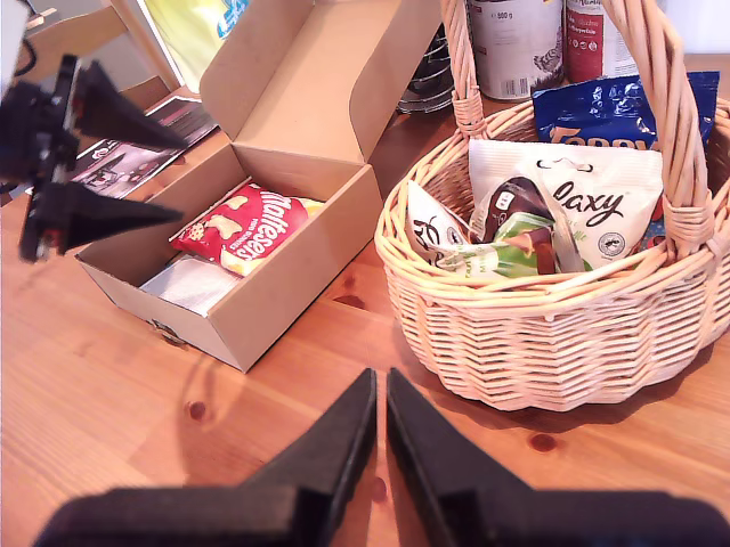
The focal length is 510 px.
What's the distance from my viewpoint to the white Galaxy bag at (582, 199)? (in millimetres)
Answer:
315 millimetres.
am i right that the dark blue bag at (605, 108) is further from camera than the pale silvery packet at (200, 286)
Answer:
No.
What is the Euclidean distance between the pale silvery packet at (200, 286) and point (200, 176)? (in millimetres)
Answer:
130 millimetres.
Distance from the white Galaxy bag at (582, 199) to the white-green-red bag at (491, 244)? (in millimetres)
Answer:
70 millimetres.
